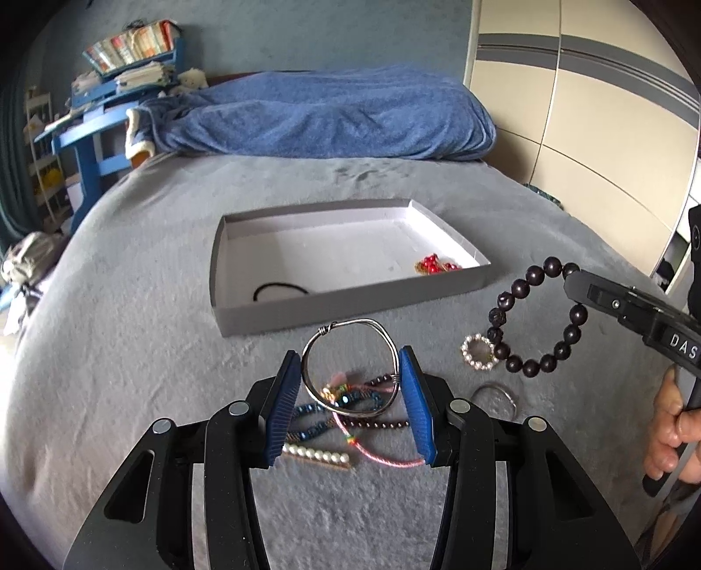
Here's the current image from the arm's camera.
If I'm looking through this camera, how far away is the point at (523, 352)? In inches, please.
approx. 8.9 in
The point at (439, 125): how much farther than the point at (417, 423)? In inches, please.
approx. 28.0 in
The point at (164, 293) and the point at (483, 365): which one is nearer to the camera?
the point at (483, 365)
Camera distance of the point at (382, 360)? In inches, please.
approx. 8.5 in
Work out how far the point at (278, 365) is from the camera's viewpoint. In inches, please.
approx. 8.0 in
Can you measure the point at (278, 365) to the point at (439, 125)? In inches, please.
approx. 37.3 in
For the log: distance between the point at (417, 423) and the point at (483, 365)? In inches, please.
approx. 6.4 in
